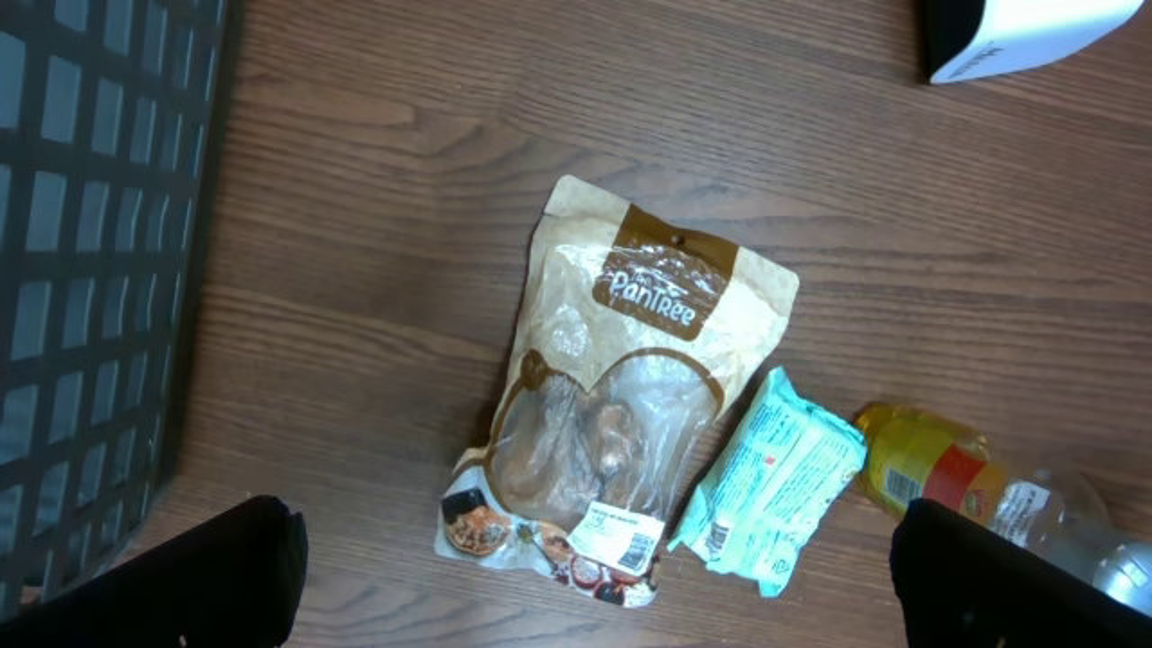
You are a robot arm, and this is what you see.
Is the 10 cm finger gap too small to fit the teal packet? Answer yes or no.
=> no
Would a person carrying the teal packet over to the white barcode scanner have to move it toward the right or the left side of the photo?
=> right
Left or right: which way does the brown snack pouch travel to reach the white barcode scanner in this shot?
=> right
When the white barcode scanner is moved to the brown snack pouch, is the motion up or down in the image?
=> down
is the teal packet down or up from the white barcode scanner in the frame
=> down
